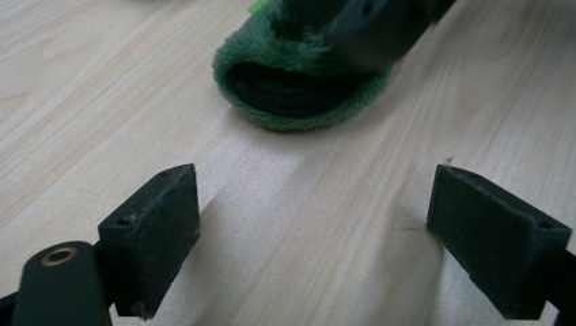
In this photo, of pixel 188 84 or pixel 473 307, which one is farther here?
pixel 188 84

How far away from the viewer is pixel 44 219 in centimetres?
10.4

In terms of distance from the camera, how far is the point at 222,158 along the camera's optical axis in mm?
115

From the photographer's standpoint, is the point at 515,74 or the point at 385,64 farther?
the point at 515,74

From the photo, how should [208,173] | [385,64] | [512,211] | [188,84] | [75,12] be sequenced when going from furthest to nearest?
[75,12] → [188,84] → [208,173] → [385,64] → [512,211]

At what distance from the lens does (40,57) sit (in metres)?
0.141

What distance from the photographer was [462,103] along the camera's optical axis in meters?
0.128

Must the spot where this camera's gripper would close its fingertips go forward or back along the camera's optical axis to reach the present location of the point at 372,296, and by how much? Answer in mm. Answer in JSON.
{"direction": "back", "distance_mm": 21}

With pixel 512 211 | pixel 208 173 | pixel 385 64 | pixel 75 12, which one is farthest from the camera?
pixel 75 12

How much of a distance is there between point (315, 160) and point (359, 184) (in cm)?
1.9

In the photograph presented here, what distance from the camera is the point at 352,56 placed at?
0.080 meters

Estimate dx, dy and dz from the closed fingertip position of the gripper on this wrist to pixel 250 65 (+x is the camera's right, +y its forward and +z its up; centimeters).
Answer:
(-2.4, 0.1, 4.5)

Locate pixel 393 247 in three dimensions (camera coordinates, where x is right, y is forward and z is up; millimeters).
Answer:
(36, 99, -29)

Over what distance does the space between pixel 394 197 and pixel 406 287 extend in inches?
1.20

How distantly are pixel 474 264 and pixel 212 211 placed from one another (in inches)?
3.18

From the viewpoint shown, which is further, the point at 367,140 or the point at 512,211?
the point at 367,140

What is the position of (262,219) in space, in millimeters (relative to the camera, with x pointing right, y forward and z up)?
(-9, 104, -20)

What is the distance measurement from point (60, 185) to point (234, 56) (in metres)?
0.081

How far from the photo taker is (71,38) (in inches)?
5.81

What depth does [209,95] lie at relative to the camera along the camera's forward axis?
0.427ft

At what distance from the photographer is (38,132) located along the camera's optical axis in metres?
0.121

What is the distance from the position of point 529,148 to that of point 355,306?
9.5 centimetres

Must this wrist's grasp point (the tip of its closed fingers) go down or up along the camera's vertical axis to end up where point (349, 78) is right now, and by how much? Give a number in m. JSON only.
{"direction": "up", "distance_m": 0.039}

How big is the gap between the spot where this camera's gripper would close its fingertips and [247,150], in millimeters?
29

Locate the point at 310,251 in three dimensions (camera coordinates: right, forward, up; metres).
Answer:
(0.007, 0.099, -0.030)

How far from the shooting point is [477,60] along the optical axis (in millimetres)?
141

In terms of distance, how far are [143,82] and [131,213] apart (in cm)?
9.6
